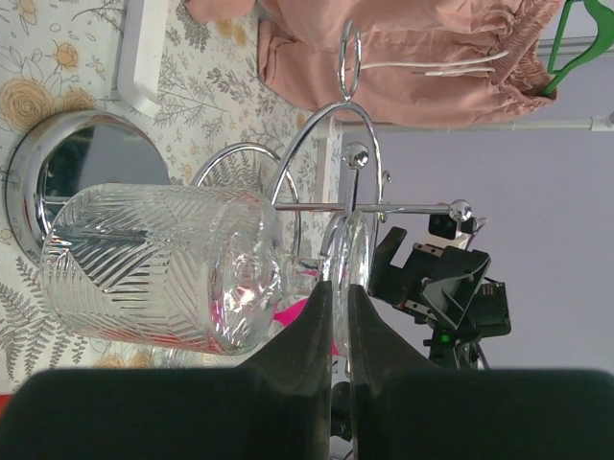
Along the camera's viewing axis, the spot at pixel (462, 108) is 629 mm out.
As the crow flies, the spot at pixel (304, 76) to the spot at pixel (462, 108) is 254 mm.
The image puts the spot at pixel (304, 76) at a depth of 649 mm.
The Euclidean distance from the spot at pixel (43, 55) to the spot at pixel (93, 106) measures 51 mm.
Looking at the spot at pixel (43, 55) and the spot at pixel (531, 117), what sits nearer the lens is the spot at pixel (43, 55).
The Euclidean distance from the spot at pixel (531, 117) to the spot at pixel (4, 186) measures 969 mm.
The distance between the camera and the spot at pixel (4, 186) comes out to 308 mm.
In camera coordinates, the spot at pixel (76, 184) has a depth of 331 mm.
